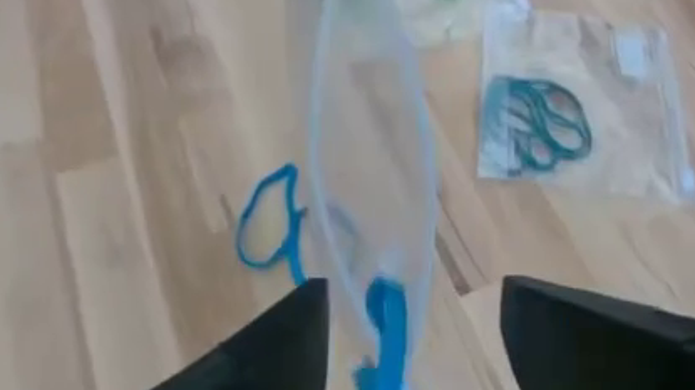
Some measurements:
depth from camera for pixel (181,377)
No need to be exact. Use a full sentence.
The distance from the camera to pixel (181,377) is 68 mm.
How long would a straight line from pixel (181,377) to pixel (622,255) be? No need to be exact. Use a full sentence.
The segment joining pixel (181,377) and pixel (622,255) has a length of 350 mm.
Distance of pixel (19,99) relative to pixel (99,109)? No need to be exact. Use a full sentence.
The vector from pixel (99,109) to pixel (19,99) has a length of 61 mm.
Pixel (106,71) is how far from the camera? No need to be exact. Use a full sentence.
The camera's distance to pixel (106,71) comes out to 416 mm.
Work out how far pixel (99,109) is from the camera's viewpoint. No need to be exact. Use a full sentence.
Relative to the camera, pixel (99,109) sits at a depth of 401 mm.
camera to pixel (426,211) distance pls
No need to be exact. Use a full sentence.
Pixel (426,211) lies at roughly 365 mm from the camera.
